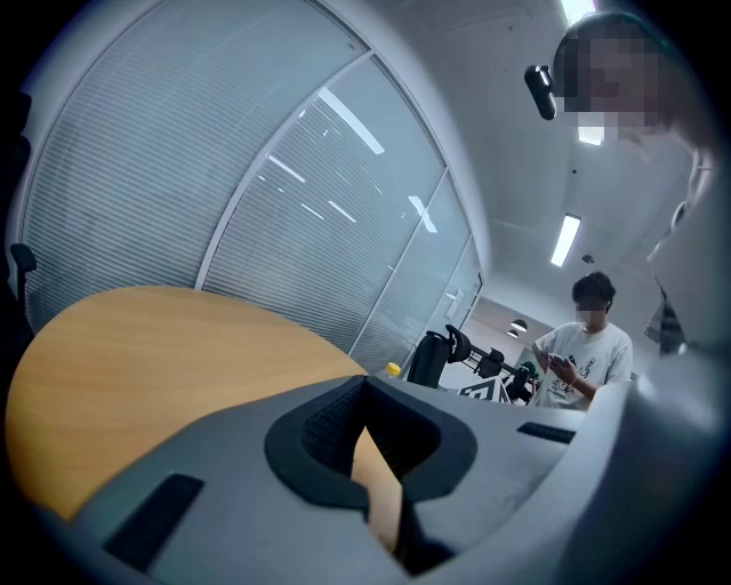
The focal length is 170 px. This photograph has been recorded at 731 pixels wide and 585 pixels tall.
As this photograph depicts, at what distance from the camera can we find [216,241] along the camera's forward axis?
1.825 ft

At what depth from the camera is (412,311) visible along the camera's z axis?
177.8 cm

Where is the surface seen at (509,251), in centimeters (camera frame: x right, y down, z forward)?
(334.3, -98.0, 325.5)

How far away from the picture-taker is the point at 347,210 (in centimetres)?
90.6

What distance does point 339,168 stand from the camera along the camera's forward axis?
2.545 ft

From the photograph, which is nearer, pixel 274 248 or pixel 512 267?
pixel 274 248

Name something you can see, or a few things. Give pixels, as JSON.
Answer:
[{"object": "white shirt", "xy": [584, 347]}]

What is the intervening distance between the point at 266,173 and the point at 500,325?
5.822 metres

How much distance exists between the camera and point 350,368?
2.238 ft

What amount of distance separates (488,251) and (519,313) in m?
1.755

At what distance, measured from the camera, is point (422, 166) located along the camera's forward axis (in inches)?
43.58

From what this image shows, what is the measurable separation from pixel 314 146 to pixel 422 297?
1.595 metres

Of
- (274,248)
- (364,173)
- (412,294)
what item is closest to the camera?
(274,248)

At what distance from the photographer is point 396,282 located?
55.91 inches

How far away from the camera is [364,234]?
1043 mm

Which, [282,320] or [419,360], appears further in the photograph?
[282,320]

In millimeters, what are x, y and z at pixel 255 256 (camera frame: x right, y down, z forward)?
(-502, -172, 699)

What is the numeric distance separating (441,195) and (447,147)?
438 millimetres
